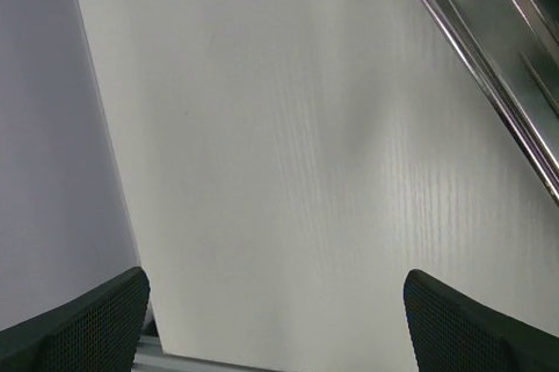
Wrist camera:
How far should I advance the hand so its fingertips are level with the shiny steel tray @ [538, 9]?
1. 0.128 meters
2. 0.089 meters
3. 0.185 meters
4. 0.062 meters
1. 0.128 meters
Side offset from my fingertips to the shiny steel tray?
1. right: 0.122 meters
2. left: 0.122 meters
1. right: 0.122 meters
